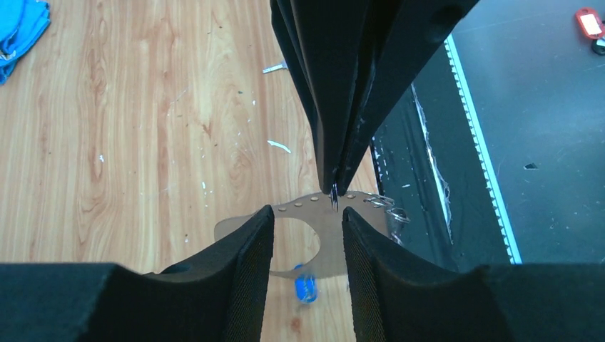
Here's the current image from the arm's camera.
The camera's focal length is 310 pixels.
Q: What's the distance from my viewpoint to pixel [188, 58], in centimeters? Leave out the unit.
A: 43.6
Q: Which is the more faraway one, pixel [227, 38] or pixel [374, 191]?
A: pixel [227, 38]
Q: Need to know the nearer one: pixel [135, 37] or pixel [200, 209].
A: pixel [200, 209]
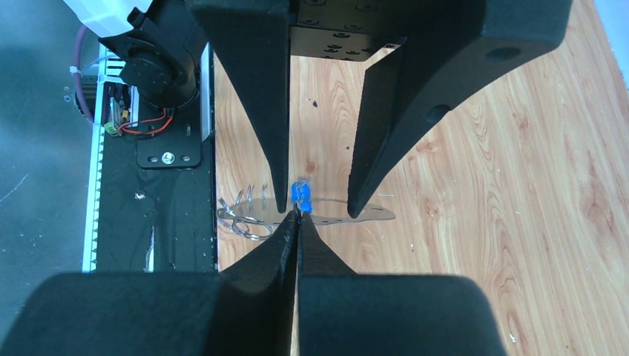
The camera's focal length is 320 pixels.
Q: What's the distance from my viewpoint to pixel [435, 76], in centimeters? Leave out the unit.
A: 8.8
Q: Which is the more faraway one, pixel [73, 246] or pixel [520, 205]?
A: pixel [520, 205]
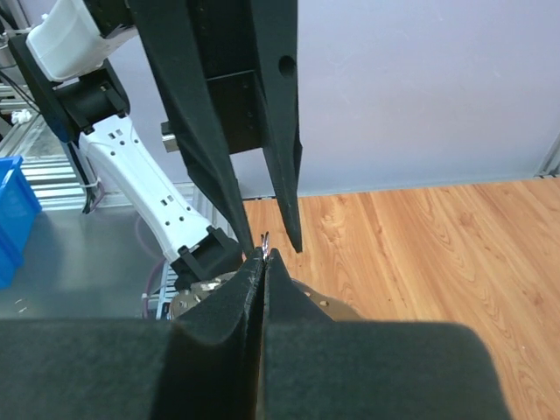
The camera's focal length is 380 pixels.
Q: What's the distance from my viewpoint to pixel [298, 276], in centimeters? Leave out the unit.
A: 63.0
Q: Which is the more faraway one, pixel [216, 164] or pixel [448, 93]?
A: pixel [448, 93]
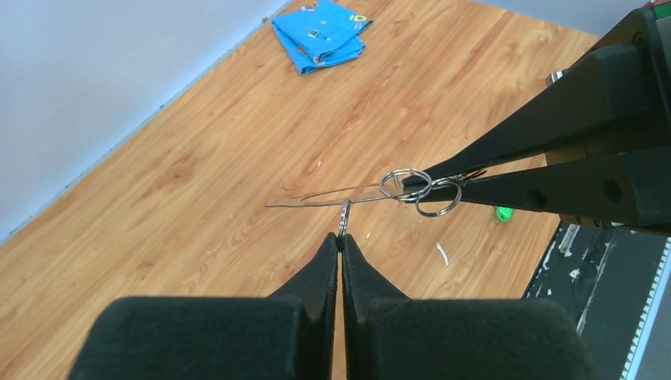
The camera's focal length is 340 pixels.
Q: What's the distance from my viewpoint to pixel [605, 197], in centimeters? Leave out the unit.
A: 10.5
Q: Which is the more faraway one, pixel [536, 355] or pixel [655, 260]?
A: pixel [655, 260]
